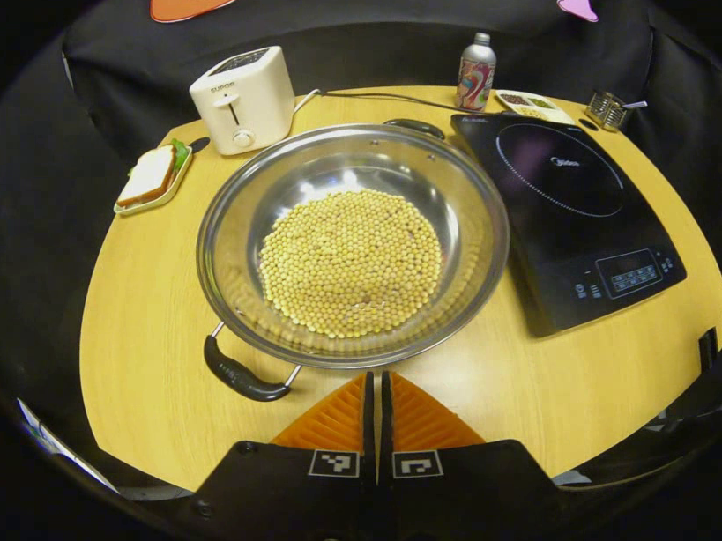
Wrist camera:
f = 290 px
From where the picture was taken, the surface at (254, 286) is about 10.1 inches away.
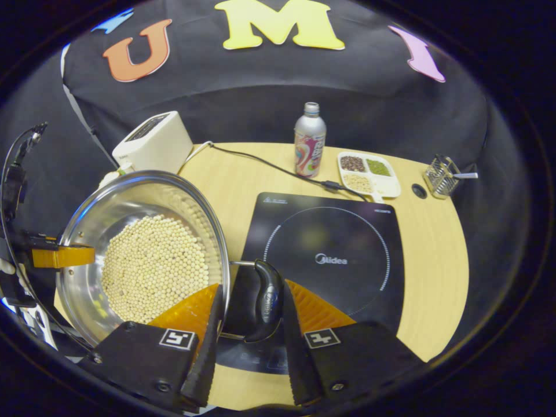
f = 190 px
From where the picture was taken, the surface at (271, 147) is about 21.6 inches away.
